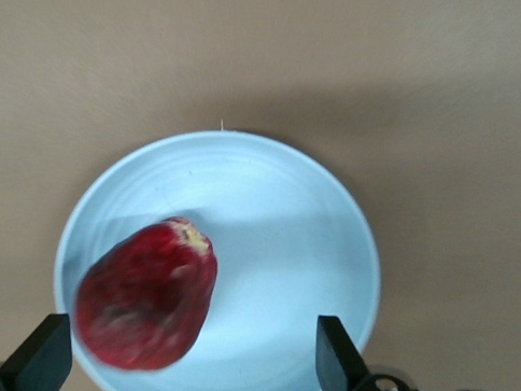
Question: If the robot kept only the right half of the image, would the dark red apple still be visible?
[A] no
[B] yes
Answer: A

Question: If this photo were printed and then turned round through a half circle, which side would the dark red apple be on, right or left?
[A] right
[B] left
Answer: A

